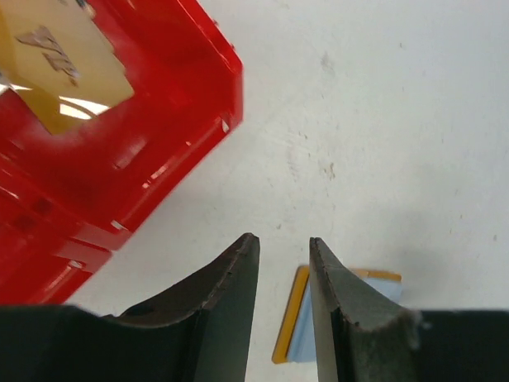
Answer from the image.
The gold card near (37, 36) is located 18cm from the end effector's fingertips.
